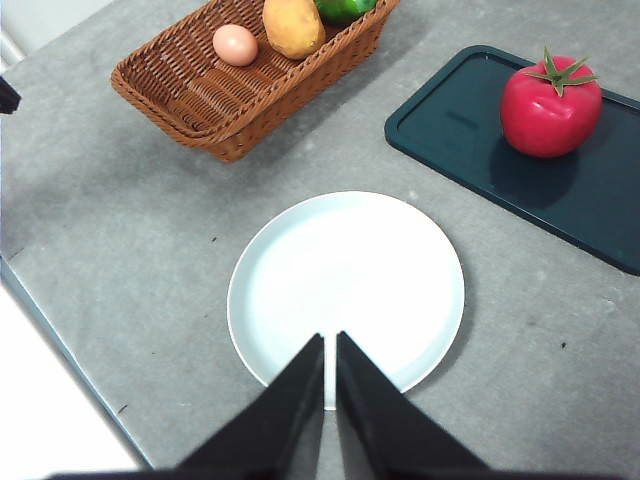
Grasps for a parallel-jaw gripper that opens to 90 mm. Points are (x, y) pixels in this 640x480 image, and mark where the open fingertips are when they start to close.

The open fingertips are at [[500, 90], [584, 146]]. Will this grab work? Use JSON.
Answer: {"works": true}

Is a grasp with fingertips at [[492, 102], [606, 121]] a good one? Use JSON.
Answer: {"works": true}

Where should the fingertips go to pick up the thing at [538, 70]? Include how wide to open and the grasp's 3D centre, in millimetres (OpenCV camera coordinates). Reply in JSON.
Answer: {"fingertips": [[492, 102], [607, 120]], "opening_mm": 90, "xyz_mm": [184, -107, 379]}

